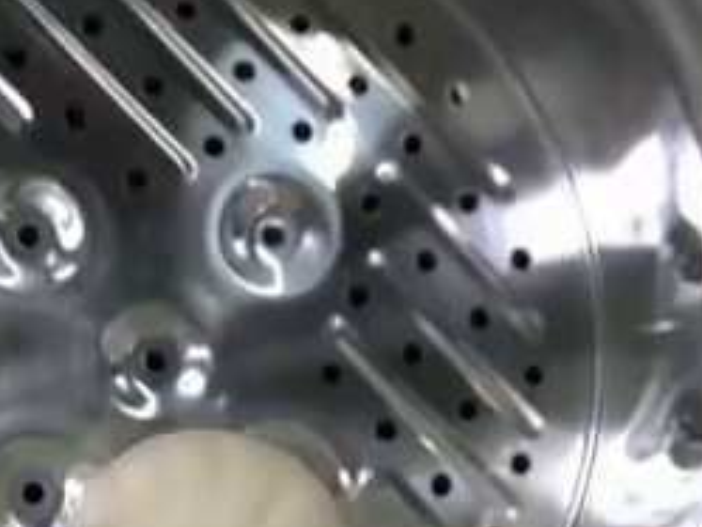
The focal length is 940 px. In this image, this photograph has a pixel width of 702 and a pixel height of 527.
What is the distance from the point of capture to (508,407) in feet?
0.99

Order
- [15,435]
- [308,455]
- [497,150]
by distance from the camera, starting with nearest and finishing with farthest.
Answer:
[15,435] → [308,455] → [497,150]

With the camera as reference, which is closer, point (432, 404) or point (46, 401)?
point (46, 401)

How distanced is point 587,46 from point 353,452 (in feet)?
0.42

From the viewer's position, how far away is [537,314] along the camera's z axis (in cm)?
30.7

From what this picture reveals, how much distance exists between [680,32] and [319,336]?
0.12m

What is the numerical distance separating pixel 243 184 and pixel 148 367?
0.06 metres

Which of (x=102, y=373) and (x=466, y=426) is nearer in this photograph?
(x=102, y=373)

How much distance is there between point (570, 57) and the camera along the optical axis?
0.932ft

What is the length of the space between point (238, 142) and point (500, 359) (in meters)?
0.10

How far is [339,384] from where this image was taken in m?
0.28

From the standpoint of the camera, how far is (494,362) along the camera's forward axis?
0.30m

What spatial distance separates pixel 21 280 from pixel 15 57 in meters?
0.06

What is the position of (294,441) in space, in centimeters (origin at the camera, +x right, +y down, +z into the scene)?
(-1.7, 5.2, 27.5)

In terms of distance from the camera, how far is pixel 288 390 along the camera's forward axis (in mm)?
276

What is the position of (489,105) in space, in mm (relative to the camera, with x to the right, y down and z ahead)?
(40, -47, 306)

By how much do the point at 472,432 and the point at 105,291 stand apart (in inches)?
4.76

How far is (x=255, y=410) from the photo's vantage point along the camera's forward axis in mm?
272

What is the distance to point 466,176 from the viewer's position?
0.30 meters

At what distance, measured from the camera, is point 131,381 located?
0.853 feet

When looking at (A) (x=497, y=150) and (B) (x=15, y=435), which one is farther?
(A) (x=497, y=150)

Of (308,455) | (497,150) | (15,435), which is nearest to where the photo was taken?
(15,435)

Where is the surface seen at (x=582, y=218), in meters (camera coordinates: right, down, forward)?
(0.067, -0.012, 0.302)
